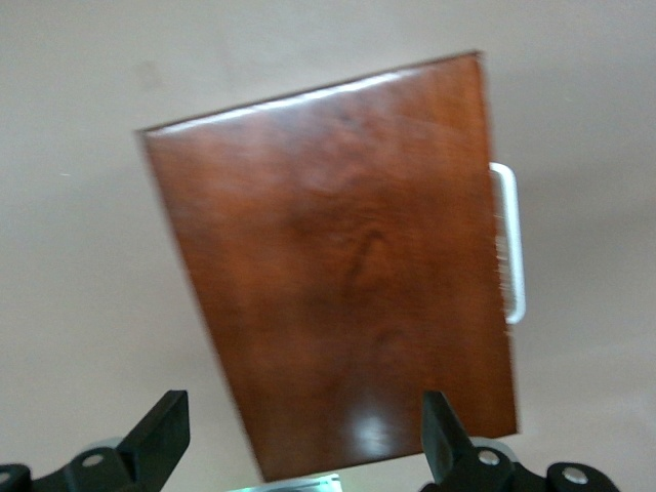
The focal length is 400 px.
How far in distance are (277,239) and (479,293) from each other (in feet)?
0.569

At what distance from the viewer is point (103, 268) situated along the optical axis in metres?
0.539

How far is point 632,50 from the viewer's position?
1.537 feet

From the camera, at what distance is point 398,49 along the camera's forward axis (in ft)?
1.527

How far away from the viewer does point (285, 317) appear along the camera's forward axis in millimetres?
336

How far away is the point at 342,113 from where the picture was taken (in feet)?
0.945

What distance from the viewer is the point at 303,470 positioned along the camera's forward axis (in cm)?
38.7

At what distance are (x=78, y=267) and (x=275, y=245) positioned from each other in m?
0.375

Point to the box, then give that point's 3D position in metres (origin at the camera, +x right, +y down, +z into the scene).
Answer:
(337,267), at (0.005, 0.013, 0.323)

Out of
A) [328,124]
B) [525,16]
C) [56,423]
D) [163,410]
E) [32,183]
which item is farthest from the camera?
[56,423]

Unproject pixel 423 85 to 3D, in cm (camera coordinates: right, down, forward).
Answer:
(6.6, -11.8, 28.3)

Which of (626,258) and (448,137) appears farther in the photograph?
(626,258)

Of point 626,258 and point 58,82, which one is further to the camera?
point 626,258

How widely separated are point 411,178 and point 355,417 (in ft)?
0.733

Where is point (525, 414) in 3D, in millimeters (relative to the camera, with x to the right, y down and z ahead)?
(307, 260, 623)

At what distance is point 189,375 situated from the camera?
59.1cm

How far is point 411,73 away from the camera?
0.923 feet

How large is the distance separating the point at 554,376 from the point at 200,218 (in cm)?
57.5
